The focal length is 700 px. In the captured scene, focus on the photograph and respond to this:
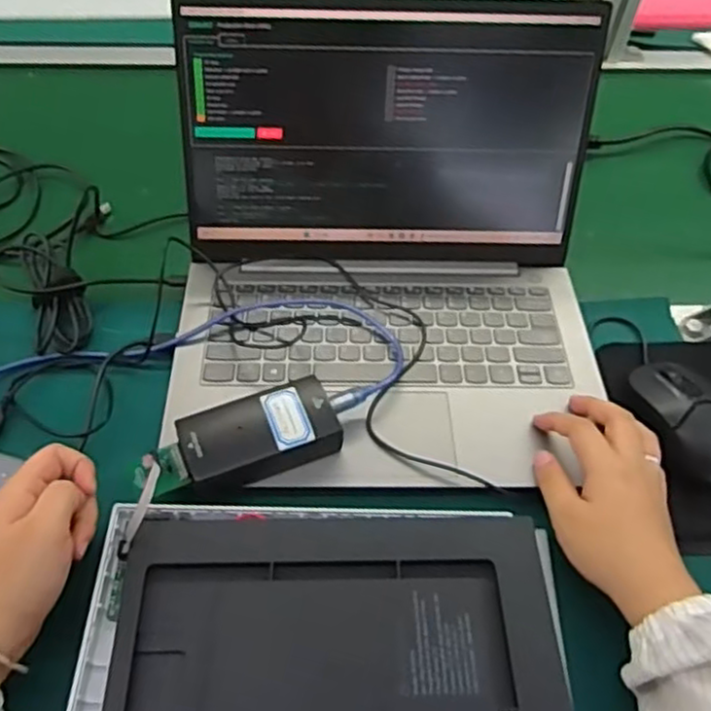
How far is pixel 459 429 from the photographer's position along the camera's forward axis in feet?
1.657

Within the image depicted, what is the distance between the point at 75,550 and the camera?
16.07 inches

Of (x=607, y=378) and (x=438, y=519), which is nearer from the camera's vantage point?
(x=438, y=519)

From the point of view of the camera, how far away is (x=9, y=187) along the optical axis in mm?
690

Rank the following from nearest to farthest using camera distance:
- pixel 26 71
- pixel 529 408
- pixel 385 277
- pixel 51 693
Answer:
pixel 51 693, pixel 529 408, pixel 385 277, pixel 26 71

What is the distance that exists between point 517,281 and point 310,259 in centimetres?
17.9

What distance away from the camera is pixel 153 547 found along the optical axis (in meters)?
0.421

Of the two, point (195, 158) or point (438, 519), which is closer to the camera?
point (438, 519)

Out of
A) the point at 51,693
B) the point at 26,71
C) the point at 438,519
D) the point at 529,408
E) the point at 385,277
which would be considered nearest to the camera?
the point at 51,693

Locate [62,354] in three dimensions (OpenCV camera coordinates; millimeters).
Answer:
(-229, -1, 541)

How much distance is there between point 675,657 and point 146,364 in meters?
0.397

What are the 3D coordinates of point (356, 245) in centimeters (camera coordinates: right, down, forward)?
(0.1, -9.4, 60.2)

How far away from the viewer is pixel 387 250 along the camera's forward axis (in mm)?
604

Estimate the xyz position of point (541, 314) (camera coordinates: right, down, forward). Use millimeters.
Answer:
(153, -34, 582)

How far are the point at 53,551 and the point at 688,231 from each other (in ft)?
2.121

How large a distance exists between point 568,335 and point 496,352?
0.065 metres

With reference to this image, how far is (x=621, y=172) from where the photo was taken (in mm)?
765

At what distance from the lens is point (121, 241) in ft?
2.171

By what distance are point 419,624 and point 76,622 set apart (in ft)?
0.646

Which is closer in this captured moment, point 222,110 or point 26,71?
point 222,110

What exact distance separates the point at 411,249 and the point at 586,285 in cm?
17.9

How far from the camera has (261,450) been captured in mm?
456

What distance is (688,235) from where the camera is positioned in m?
0.711
